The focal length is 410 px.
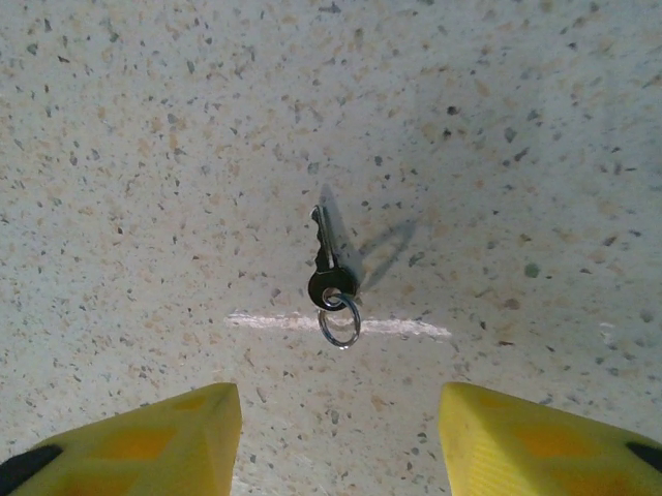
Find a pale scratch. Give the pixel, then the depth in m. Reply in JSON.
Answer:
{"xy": [393, 327], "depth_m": 0.117}

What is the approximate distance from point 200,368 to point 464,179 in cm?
11.0

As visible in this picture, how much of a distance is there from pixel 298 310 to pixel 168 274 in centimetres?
4.7

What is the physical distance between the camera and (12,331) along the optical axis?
6.72 inches

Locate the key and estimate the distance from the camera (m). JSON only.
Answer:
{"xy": [329, 271], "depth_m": 0.115}

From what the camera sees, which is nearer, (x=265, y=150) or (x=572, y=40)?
(x=572, y=40)

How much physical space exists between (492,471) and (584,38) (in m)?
0.087

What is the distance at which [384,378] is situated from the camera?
0.404 feet

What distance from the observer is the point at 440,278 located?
0.109 metres

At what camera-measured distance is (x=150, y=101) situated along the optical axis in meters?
0.118

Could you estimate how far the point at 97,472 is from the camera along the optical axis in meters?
0.059

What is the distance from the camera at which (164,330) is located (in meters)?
0.144

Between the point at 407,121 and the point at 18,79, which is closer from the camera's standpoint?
the point at 407,121

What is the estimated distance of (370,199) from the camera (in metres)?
0.108

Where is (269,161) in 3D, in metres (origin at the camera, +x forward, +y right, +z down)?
(0.113, -0.018, -0.025)

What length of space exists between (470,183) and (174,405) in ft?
0.271

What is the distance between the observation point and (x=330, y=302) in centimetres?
11.8

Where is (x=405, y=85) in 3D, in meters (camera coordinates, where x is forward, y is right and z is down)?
(0.097, 0.018, -0.040)

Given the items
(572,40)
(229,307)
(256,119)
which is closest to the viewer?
(572,40)
